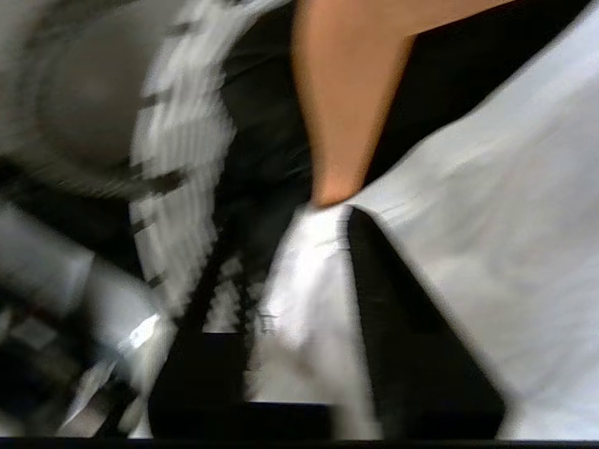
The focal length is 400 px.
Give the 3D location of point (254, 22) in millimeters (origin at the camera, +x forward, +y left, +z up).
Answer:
(190, 21, 95)

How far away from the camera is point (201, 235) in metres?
0.283

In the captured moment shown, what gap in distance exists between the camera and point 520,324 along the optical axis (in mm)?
199

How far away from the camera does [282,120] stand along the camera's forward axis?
0.697 feet

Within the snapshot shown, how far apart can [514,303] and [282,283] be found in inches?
4.58

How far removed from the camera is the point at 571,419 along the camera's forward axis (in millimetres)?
215

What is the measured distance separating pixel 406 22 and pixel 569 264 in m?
0.123

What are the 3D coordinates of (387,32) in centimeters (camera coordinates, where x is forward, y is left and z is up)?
(14.6, -3.1, 6.8)

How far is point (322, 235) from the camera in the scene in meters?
0.210

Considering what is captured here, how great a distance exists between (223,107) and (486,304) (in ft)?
0.547

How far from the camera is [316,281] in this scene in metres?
0.228

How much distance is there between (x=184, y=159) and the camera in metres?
0.238

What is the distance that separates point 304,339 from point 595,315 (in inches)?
5.73

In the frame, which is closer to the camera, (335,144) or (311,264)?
(335,144)

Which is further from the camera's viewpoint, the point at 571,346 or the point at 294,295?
the point at 294,295

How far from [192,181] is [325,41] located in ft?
0.445

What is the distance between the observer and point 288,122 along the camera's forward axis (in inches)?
8.34

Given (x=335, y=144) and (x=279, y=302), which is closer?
(x=335, y=144)

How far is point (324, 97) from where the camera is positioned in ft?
0.540

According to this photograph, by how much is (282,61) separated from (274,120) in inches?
1.15

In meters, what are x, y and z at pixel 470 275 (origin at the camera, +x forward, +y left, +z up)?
(0.193, -0.078, -0.023)
